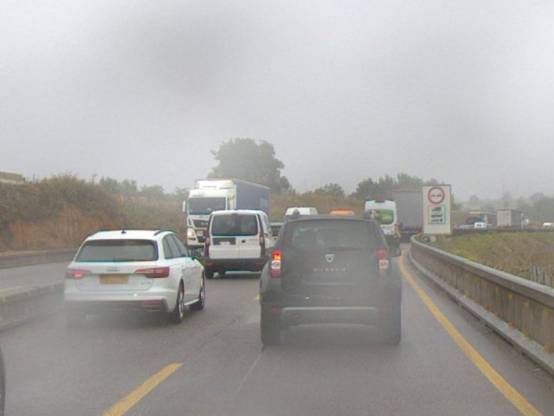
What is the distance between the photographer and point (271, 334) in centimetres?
1539

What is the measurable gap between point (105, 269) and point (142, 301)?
2.47 feet

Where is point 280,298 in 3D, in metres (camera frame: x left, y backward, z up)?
(-0.05, -15.43, -1.06)

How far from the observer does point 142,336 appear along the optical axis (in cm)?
1882

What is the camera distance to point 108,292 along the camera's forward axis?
18878 millimetres

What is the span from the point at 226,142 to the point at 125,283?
428 cm

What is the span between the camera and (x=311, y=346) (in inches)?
609

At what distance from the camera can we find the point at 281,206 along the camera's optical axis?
1537 centimetres

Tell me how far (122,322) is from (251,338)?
3752mm

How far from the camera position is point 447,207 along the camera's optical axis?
52.6 meters

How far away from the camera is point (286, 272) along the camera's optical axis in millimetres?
15377

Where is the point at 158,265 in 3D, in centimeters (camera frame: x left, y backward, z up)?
(175, -1894, -82)

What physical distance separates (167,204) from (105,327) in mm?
4075

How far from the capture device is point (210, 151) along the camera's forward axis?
15.3 metres

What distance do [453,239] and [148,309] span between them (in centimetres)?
3483

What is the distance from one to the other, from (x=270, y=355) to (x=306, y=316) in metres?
0.64

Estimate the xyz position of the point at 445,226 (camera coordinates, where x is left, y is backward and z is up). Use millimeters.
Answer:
(-7073, -52563, -733)

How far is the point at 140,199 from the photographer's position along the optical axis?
18977mm
